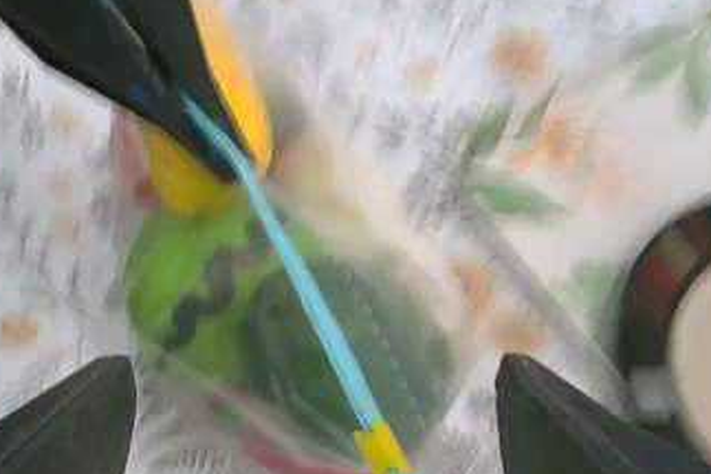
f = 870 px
**How far do the arm's fingertips sit from the black squiggle, in inches? Return JSON.**
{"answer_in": 5.9}

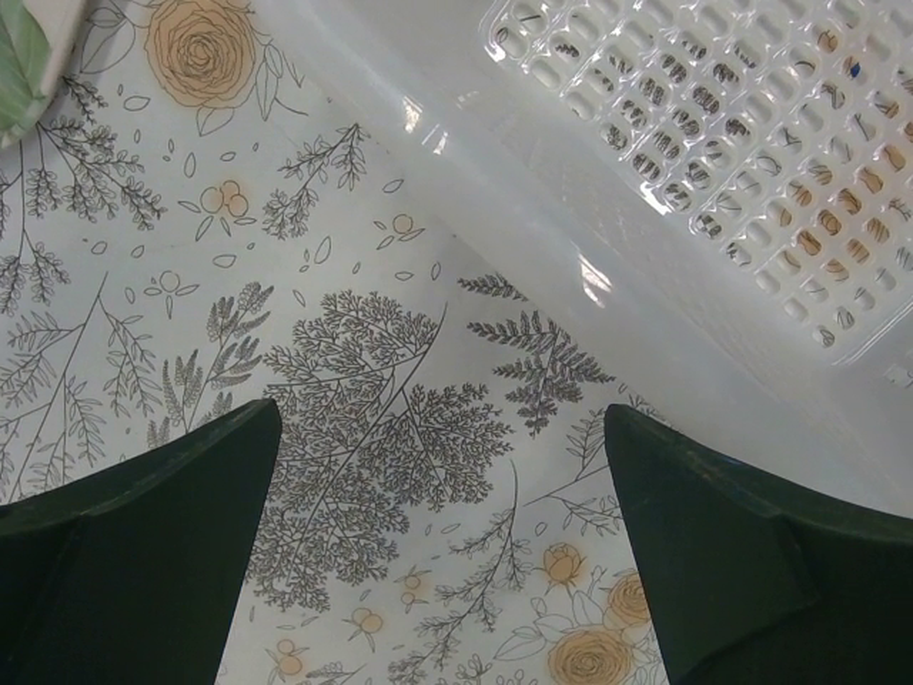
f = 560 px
**How far do the arm's fingertips sit from the leaf-patterned dish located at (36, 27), in inches? Return JSON.**
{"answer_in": 7.6}

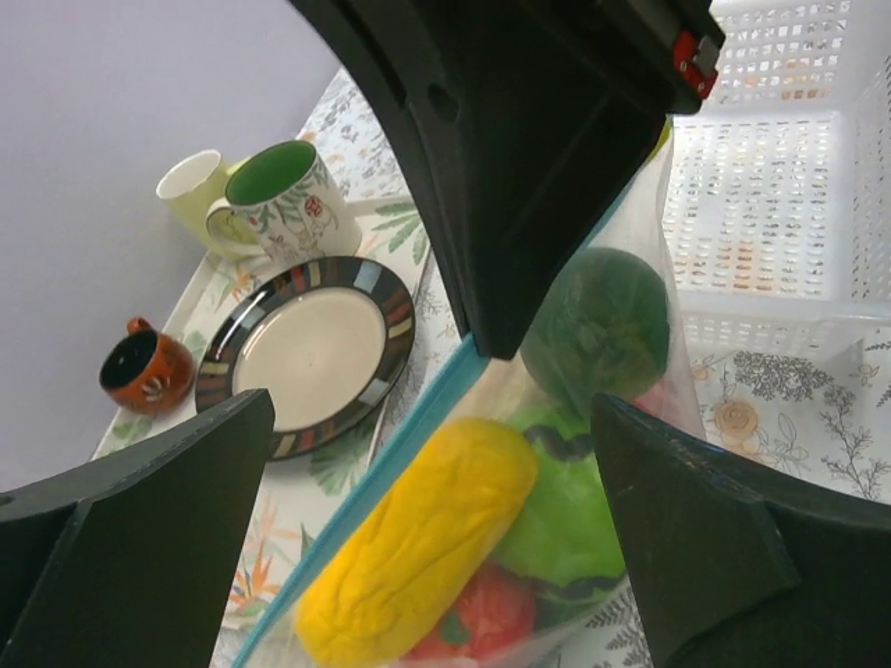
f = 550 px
**How far do the arm's fingertips sit from the white perforated basket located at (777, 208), in inches? Return JSON.**
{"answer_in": 17.5}

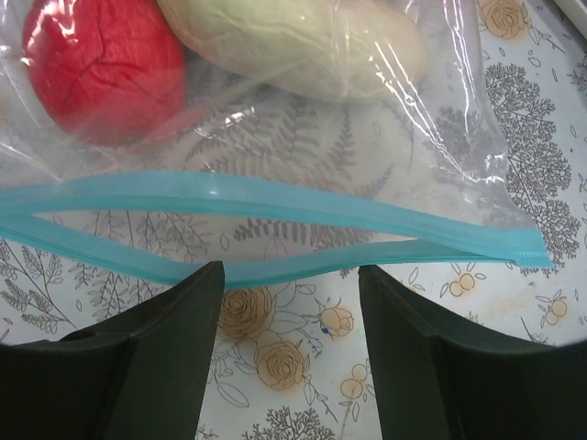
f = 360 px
**How far do the arm's fingertips sit from the light blue zip strip located at (27, 229), in inches? Return JSON.**
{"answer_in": 5.6}

